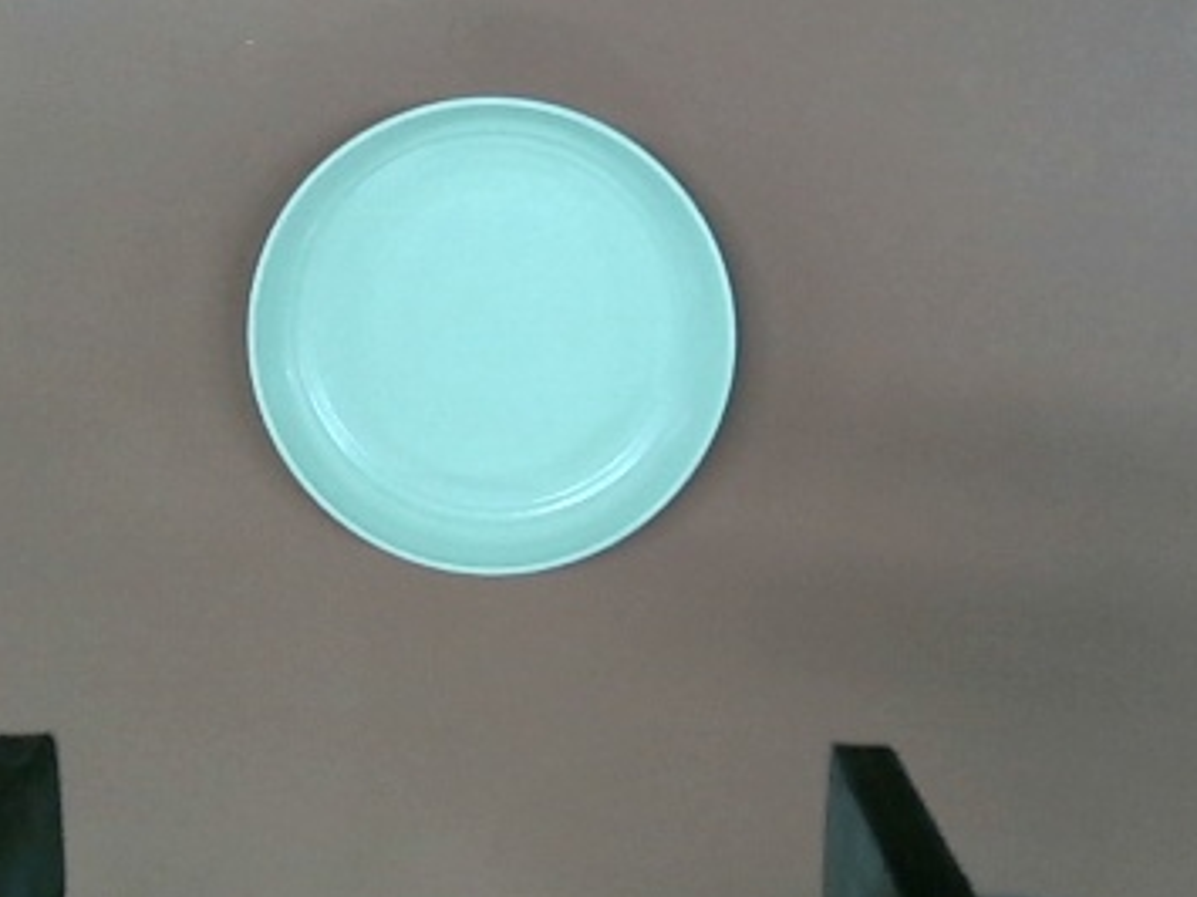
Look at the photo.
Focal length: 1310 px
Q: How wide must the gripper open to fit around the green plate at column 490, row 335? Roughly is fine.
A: about 0.20m
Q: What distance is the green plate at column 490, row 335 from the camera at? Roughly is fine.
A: about 0.55m
